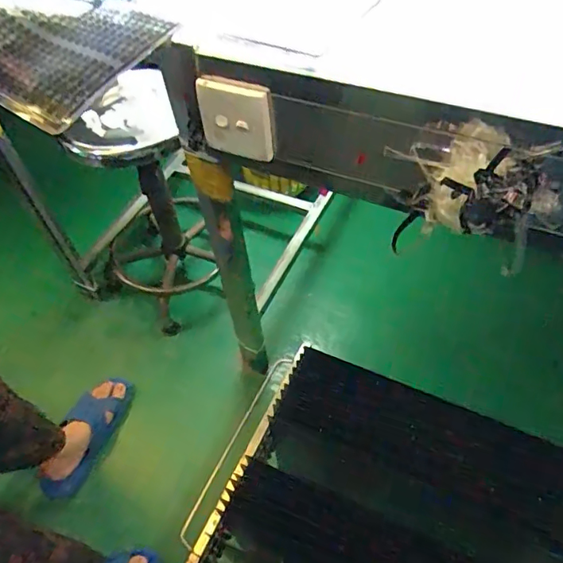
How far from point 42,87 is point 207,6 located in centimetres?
123.6

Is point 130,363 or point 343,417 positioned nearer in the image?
point 343,417

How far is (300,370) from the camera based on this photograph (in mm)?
845

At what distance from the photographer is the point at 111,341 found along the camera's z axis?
131.9 centimetres

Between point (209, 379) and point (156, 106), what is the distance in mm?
653

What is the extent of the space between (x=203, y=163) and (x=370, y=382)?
0.429m

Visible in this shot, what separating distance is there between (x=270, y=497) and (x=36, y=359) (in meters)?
0.804

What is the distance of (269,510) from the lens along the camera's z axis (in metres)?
0.771

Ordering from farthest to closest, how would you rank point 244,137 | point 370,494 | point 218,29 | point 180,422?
point 218,29 → point 180,422 → point 370,494 → point 244,137

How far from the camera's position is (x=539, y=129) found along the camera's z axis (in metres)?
0.441

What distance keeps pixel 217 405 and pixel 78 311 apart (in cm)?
44.8

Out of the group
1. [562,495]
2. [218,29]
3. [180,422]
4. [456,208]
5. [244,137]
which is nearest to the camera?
[456,208]

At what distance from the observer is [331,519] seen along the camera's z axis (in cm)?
74.7

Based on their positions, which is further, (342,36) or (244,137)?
(342,36)

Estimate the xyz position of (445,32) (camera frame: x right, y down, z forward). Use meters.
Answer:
(0.359, -0.546, 1.108)

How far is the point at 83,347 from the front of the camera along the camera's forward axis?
51.53 inches

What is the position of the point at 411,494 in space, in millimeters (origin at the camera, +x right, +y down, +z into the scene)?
(191, 313, 744)

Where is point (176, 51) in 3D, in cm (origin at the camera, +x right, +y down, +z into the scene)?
(-11.8, -25.9, 56.9)

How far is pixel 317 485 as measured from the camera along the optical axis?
773mm

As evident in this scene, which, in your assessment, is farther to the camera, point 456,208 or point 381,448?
point 381,448

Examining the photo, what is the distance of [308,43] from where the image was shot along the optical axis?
59.91 inches

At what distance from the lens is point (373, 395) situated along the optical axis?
81.2 cm

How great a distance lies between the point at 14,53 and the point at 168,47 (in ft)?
0.569
